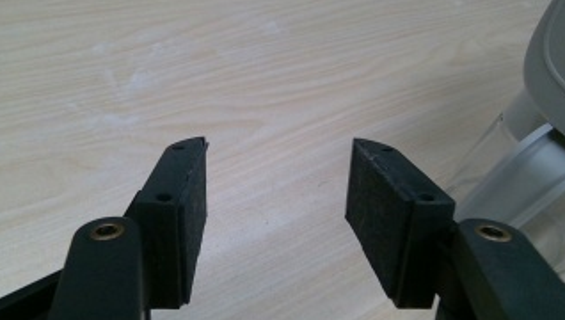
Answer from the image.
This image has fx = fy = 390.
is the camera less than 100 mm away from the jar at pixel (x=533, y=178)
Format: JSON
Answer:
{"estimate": false}
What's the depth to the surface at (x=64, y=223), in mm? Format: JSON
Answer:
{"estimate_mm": 182}
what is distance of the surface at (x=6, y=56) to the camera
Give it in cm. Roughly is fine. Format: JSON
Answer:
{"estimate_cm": 25}
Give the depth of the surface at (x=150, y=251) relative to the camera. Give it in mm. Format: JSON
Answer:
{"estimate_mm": 78}
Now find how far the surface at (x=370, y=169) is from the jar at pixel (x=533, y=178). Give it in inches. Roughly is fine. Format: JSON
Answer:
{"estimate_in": 3}
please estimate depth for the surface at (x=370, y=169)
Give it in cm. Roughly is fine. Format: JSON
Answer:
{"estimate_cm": 10}
